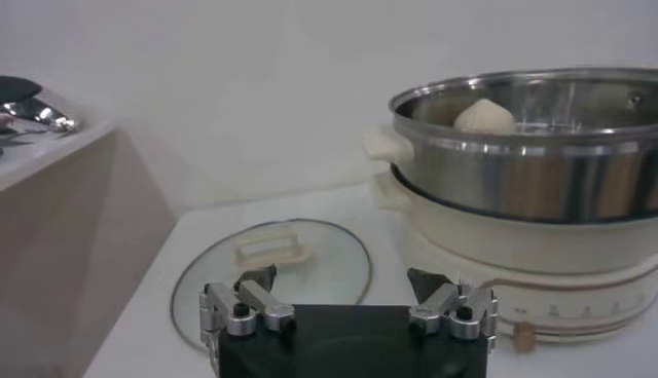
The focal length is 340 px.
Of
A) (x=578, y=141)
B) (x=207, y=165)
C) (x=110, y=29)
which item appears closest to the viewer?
(x=578, y=141)

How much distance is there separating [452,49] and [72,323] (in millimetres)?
1091

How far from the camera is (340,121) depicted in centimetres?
66.9

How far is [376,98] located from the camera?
65.2cm

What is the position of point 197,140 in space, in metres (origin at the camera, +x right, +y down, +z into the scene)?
(-0.263, -0.099, 0.669)

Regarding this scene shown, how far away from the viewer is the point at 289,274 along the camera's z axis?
48.8 centimetres

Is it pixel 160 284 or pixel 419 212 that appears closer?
pixel 419 212

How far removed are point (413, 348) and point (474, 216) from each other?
0.19 m

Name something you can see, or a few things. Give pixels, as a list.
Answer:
- glass lid [319, 264]

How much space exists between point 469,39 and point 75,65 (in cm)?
71.0

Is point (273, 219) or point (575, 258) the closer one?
point (575, 258)

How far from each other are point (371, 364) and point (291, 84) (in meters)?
0.58

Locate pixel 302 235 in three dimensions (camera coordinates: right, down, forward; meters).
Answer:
(-0.047, 0.076, 0.567)

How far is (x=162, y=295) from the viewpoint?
1.575ft

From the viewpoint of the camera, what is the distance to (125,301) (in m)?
0.83

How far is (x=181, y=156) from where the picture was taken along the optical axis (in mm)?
682

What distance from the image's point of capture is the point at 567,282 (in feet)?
0.98

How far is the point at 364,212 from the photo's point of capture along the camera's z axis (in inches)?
24.17
